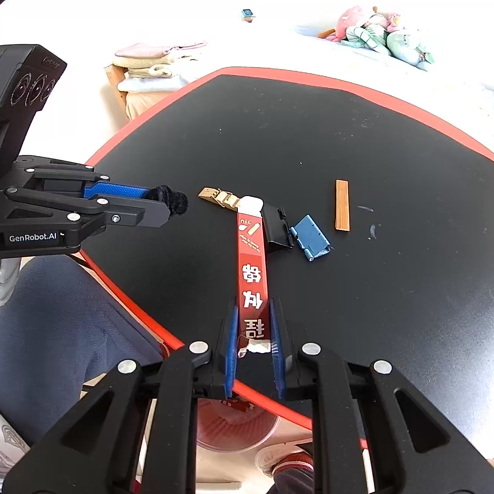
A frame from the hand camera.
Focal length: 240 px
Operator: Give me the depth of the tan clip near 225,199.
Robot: about 21.3 centimetres
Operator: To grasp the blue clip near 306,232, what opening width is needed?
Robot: about 2.0 centimetres
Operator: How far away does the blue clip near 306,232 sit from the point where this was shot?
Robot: about 18.4 centimetres
